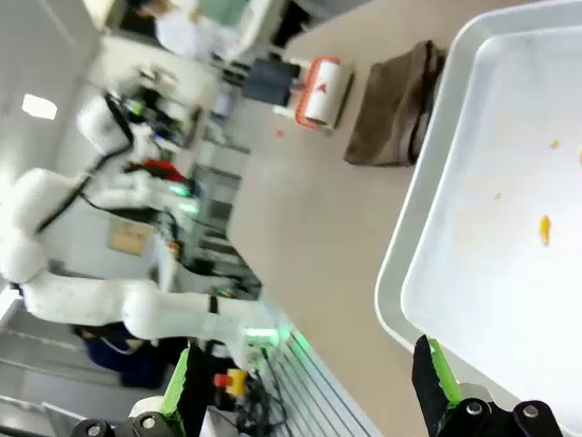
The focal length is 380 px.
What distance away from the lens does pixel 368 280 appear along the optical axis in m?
0.473

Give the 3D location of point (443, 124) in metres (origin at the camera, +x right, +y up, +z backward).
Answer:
(0.162, 0.101, -0.385)

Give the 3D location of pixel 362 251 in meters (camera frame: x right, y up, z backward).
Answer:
(0.093, -0.043, -0.502)

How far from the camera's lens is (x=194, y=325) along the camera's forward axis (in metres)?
0.866

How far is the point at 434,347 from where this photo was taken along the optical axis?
0.118 metres

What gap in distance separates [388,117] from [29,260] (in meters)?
0.777

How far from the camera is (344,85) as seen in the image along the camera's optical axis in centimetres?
63.4

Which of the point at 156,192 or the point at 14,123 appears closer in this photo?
the point at 156,192

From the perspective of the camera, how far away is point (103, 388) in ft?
11.109

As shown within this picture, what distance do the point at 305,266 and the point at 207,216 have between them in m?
1.724

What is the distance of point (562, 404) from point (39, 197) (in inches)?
38.36

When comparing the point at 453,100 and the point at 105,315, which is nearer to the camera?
the point at 453,100

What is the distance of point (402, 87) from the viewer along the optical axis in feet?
1.586

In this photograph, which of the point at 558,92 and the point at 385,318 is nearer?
the point at 558,92

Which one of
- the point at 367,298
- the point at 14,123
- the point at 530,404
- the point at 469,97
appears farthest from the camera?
the point at 14,123

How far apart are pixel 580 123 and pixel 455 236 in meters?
0.165

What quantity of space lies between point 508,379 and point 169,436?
0.929ft

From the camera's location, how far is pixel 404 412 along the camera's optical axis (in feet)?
1.163

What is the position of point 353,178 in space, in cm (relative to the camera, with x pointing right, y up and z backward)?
(9.2, 5.9, -56.6)

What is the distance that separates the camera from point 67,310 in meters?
0.763

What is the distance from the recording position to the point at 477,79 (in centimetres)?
36.9

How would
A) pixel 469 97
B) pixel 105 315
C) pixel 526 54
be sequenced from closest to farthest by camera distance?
pixel 526 54 < pixel 469 97 < pixel 105 315

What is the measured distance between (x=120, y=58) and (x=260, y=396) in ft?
17.519
